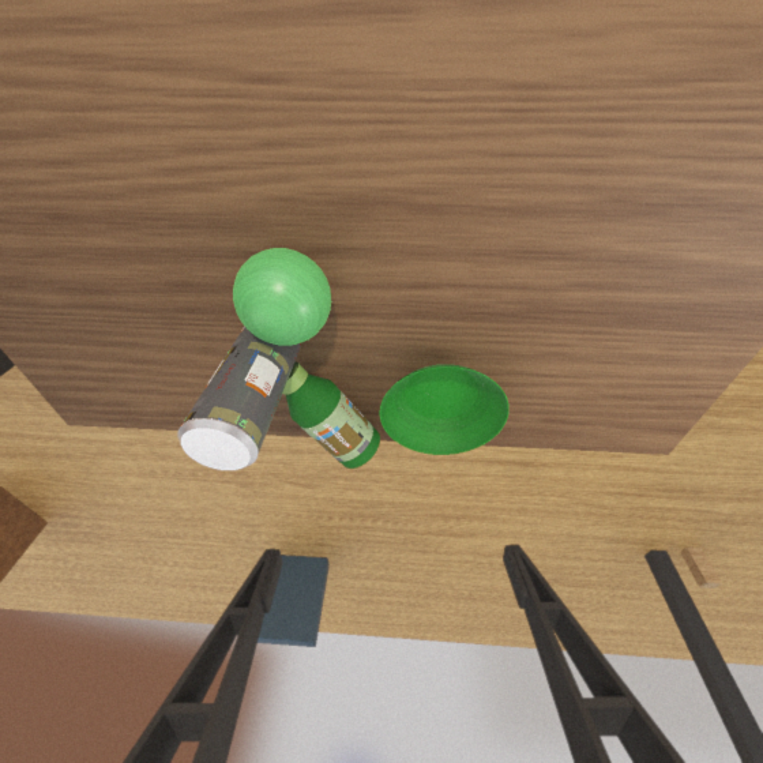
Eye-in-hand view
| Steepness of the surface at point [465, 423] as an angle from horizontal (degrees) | 49 |
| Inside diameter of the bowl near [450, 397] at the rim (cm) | 12.1 |
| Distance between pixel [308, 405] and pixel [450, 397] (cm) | 14.5 |
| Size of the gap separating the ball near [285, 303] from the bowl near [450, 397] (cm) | 8.4 |
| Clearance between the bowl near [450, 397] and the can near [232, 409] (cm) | 8.7 |
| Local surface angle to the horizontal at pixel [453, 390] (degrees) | 0 |
